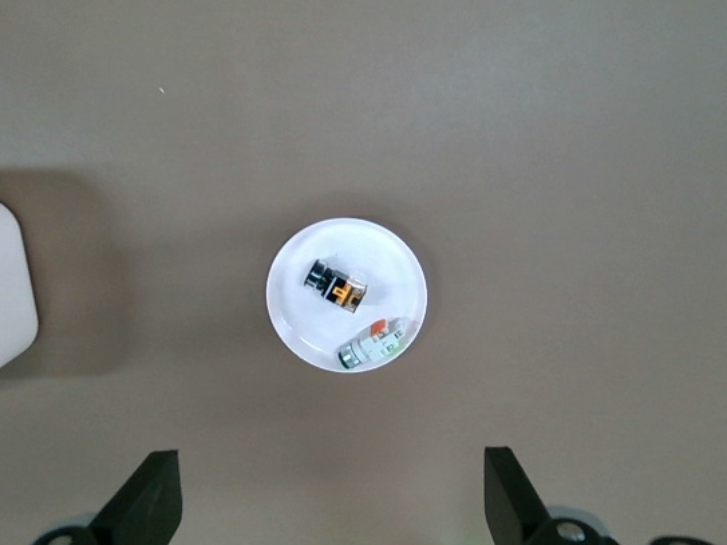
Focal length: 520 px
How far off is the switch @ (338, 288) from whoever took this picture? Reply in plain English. Relative to the camera, the switch @ (338, 288) sits at a depth of 575 mm.
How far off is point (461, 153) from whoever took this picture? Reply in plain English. Relative to the camera, point (461, 153) sits at a depth of 567 mm.
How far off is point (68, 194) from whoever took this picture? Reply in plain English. Relative to the camera, point (68, 194) sits at a depth of 600 mm.
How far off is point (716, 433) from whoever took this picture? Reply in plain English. Relative to the camera, point (716, 433) sits at a depth of 631 mm.
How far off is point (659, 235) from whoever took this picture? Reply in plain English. Relative to the camera, point (659, 235) sits at a depth of 577 mm.
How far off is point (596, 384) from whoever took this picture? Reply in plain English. Relative to the camera, point (596, 384) sits at a depth of 624 mm.
